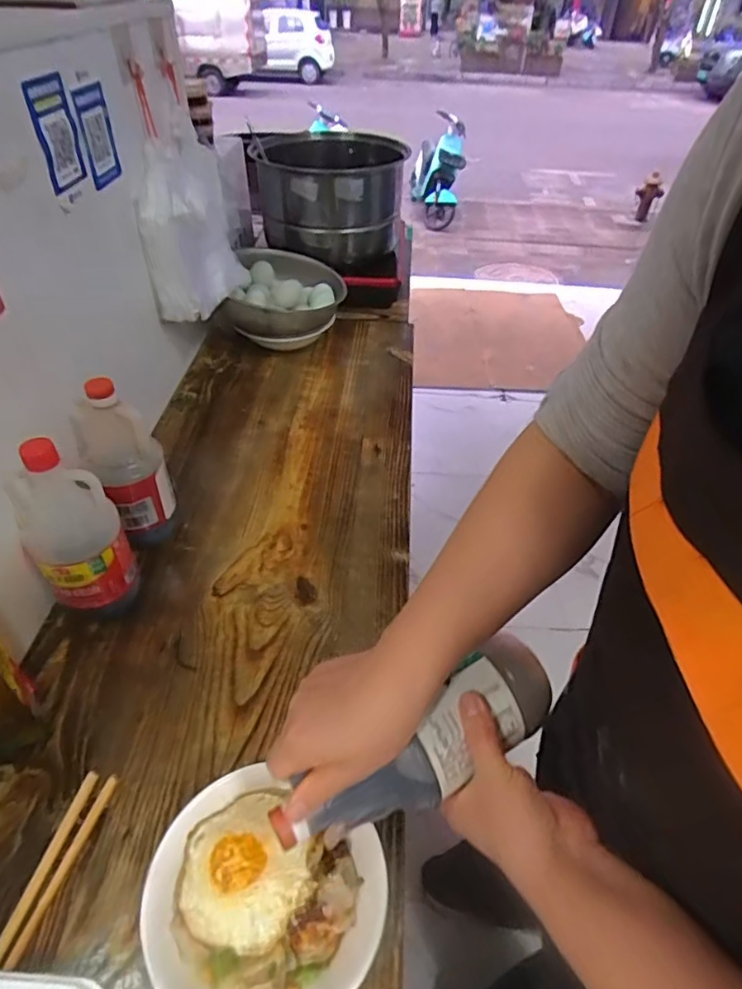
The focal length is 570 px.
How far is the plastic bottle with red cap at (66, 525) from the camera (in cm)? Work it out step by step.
Edges: (26, 441), (111, 613)
Physical size ≈ 18.8 cm
Size in pixels = √((111 - 26)² + (613 - 441)²) = 192 px
Distance = focal length · physical size / size in pixels = 570 · 18.8 / 192 = 55.8 cm
